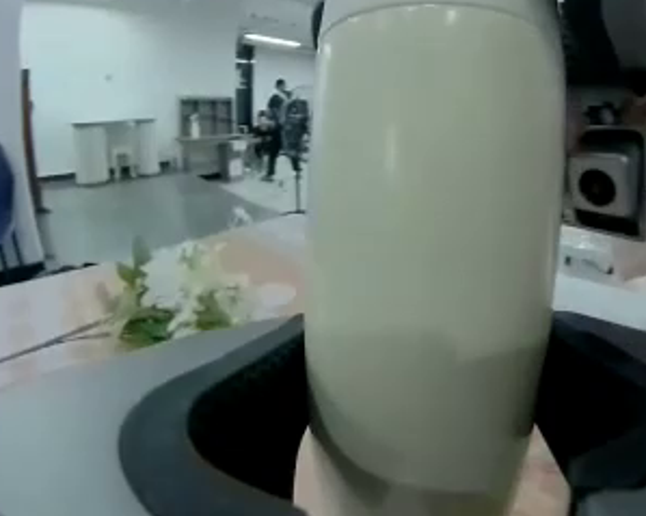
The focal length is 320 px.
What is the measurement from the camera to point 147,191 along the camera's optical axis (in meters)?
3.672

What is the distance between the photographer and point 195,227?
8.980 feet

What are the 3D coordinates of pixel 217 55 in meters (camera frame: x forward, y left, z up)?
(4.420, 1.781, 2.921)

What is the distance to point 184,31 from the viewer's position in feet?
12.964

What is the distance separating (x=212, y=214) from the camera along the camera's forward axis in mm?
3026

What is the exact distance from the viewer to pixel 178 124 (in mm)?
4484

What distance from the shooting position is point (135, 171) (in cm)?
413.6

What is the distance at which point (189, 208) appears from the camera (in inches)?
124.86

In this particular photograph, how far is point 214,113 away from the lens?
4.780 meters

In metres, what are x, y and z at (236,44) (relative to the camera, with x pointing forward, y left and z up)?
(4.521, 1.550, 3.211)

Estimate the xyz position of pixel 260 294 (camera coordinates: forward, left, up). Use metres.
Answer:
(0.474, 0.085, -0.051)

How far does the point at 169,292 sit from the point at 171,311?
1.9 centimetres

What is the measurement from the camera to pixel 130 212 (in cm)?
303.4
